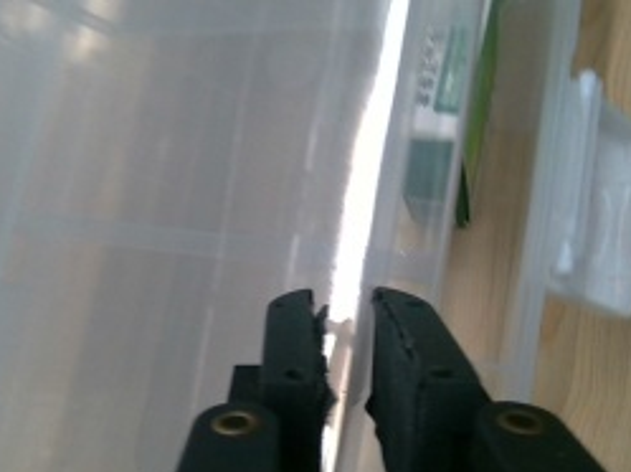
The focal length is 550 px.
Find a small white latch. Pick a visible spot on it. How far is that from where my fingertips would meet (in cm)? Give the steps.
Where the fingertips would meet: at (334, 339), depth ≈ 11.4 cm
Small white latch: at (609, 145), depth ≈ 18.8 cm
Ahead = object depth - fingertip depth = 18.8 - 11.4 = 7.4 cm
Right of the fingertips ≈ 10.1 cm
Down from the fingertips ≈ -6.1 cm
Distance = sqrt(ahead^2 + right^2 + down^2) = sqrt(7.4^2 + 10.1^2 + (-6.1)^2) = 13.9 cm
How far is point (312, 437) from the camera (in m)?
0.080
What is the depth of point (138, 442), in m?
0.239
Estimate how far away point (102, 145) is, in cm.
25.8
